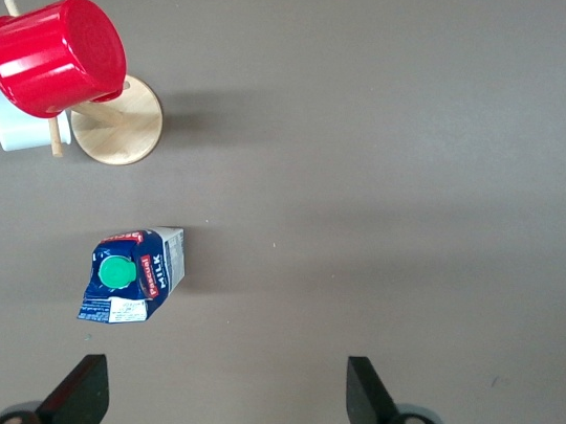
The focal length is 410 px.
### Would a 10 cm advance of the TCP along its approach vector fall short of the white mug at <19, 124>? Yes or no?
yes

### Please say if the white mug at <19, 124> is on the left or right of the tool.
left

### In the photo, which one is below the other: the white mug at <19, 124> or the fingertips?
the fingertips

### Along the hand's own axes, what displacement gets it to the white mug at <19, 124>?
left: 22.9 cm, then up: 14.6 cm, then forward: 26.2 cm

